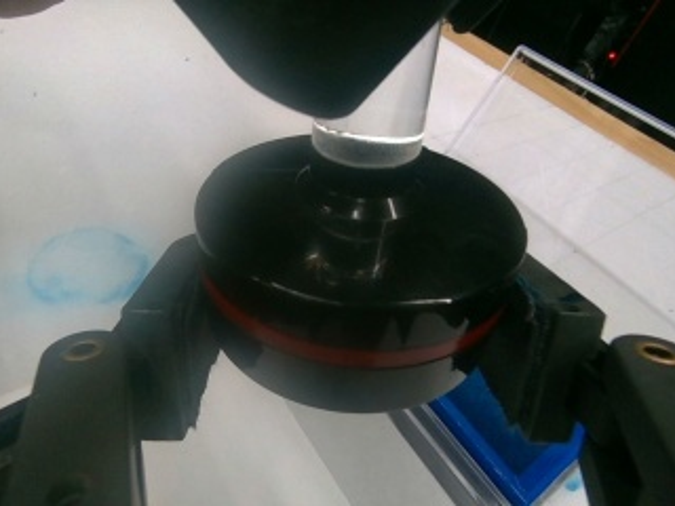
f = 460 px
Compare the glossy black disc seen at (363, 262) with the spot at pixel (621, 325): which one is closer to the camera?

The glossy black disc seen at (363, 262).

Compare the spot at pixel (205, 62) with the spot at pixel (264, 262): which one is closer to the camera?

The spot at pixel (264, 262).

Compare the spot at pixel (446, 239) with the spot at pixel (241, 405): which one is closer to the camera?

The spot at pixel (446, 239).

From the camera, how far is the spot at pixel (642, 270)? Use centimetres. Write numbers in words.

Twenty-seven centimetres.

